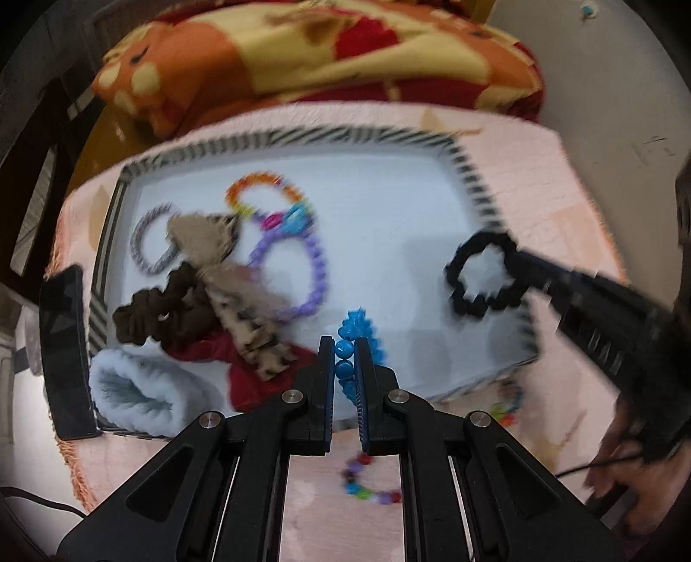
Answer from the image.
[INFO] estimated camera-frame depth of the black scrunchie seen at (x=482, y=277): 8.4 in
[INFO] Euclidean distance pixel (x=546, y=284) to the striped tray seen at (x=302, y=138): 8.4 in
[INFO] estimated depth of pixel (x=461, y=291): 7.0 in
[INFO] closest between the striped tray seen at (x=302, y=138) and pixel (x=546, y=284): pixel (x=546, y=284)
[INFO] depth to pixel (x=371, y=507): 5.5 in
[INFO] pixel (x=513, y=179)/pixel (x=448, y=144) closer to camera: pixel (x=448, y=144)
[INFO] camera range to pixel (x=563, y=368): 7.8 in
